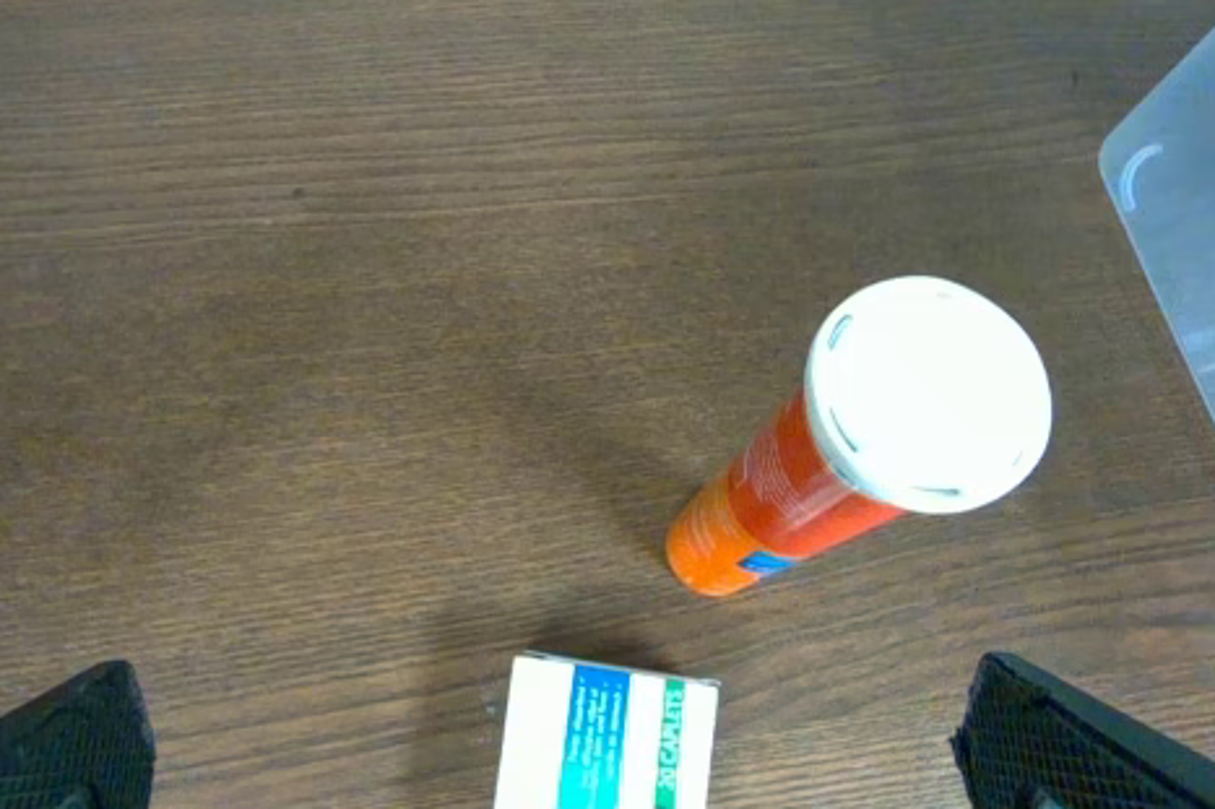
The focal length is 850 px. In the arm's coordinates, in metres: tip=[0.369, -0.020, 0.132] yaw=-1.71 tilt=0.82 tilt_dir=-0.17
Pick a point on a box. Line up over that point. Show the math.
Box: pixel (604, 766)
Where the gripper would land: (543, 716)
Offset right in the picture ~ 0.015 m
Offset up in the picture ~ -0.011 m
Picture right, in the arm's axes = (cos(yaw), sin(yaw)) = (cos(-1.71), sin(-1.71)) = (-0.139, -0.990)
Picture up, in the arm's axes = (-sin(yaw), cos(yaw)) = (0.990, -0.139)
Move = offset right * picture right + offset up * picture up = 0.015 * (-0.139, -0.990) + (-0.011) * (0.990, -0.139) = (-0.013, -0.013) m
Goal = tip + move = (0.369, -0.020) + (-0.013, -0.013) = (0.356, -0.033) m
Distance to move = sqrt((-0.013)**2 + (-0.013)**2) = 0.018 m
Lined up before the move (within 0.02 m)? 0.018 < 0.02, so yes
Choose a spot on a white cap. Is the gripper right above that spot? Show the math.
White cap: pixel (930, 401)
Where the gripper would land: (543, 716)
Offset right in the picture ~ 0.051 m
Offset up in the picture ~ 0.039 m
Picture right, in the arm's axes = (cos(yaw), sin(yaw)) = (cos(-1.71), sin(-1.71)) = (-0.139, -0.990)
Picture up, in the arm's axes = (-sin(yaw), cos(yaw)) = (0.990, -0.139)
Move = offset right * picture right + offset up * picture up = 0.051 * (-0.139, -0.990) + 0.039 * (0.990, -0.139) = (0.032, -0.056) m
Goal = tip + move = (0.369, -0.020) + (0.032, -0.056) = (0.401, -0.076) m
Distance to move = sqrt(0.032**2 + (-0.056)**2) = 0.064 m
Lined up (within 0.02 m)? 0.064 >= 0.02, so no
